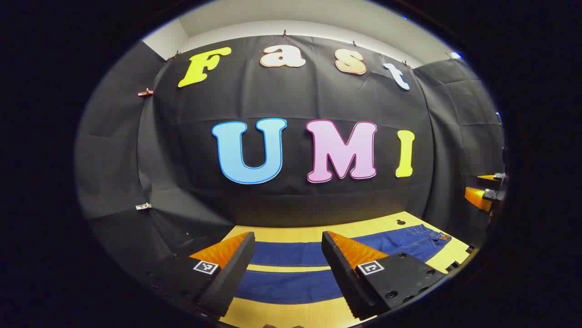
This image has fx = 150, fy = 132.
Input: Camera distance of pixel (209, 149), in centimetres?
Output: 59.0 centimetres
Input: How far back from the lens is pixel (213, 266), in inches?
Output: 2.4 inches
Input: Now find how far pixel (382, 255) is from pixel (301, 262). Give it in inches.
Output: 20.2 inches
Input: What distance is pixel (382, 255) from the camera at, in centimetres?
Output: 7.2 centimetres
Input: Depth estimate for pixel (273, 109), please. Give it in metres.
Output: 0.579 metres
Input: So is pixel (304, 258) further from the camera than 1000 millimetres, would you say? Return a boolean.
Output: false
